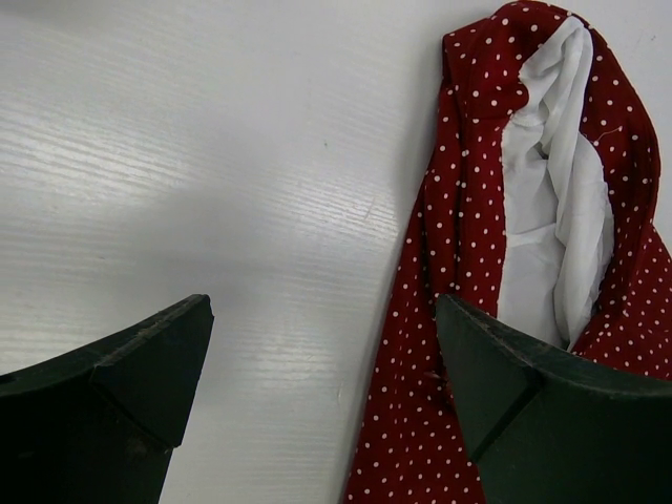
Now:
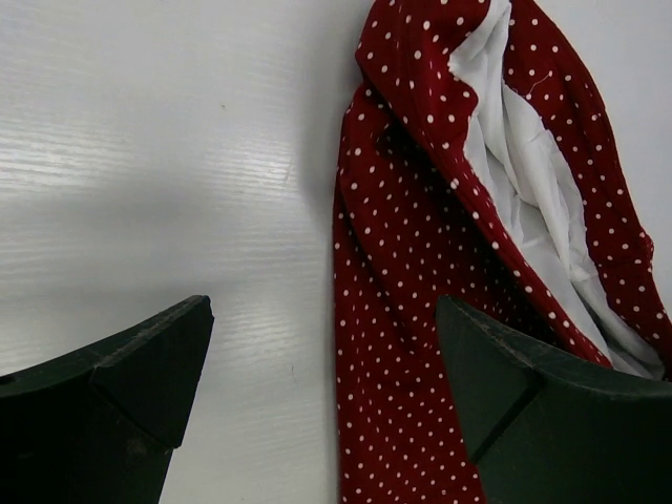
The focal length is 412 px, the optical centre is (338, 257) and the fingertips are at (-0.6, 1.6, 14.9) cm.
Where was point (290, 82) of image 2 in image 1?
[386, 133]
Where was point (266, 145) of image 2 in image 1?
[355, 183]
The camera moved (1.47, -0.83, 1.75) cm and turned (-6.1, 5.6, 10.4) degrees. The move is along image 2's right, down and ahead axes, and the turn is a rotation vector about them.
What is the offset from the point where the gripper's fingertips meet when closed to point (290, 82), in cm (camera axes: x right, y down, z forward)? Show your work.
Same point in image 1: (386, 133)
Lens distortion: small
Without the rotation = (386, 133) rotated by (6.1, -5.6, -10.4) degrees = (319, 81)
Parallax in x = 319 - 290 = 29 px
Pixels from centre = 319 - 338 = -19 px
Depth = (focal length × move right - pixels from centre × move ahead) / parallax = (412 × 1.47 - (-19) × 1.75) / 29 = (605.64 - (-33.25)) / 29 = 638.89 / 29 = 22.0 cm
Right of the camera = (x - centre x) × depth / focal length = (290 - 338) × 22.0 / 412 = -2.6 cm
Down from the camera = (y - centre y) × depth / focal length = (82 - 257) × 22.0 / 412 = -9.3 cm
From the fingertips = (right, down, depth) - fingertips = (-2.6, -9.3, 22.0) - (-0.6, 1.6, 14.9) = (-2.0, -10.9, 7.1) cm
Between the fingers? no
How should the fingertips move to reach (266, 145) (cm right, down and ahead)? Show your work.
Same point in image 1: (355, 183)
Lens distortion: small
Without the rotation = (355, 183) rotated by (6.1, -5.6, -10.4) degrees = (297, 138)
Parallax in x = 297 - 266 = 31 px
Pixels from centre = 297 - 338 = -41 px
Depth = (focal length × move right - pixels from centre × move ahead) / parallax = (412 × 1.47 - (-41) × 1.75) / 31 = (605.64 - (-71.75)) / 31 = 677.39 / 31 = 21.9 cm
Right of the camera = (x - centre x) × depth / focal length = (266 - 338) × 21.9 / 412 = -3.8 cm
Down from the camera = (y - centre y) × depth / focal length = (145 - 257) × 21.9 / 412 = -6.0 cm
From the fingertips = (right, down, depth) - fingertips = (-3.8, -6.0, 21.9) - (-0.6, 1.6, 14.9) = (-3.2, -7.6, 7.0) cm
Between the fingers? no
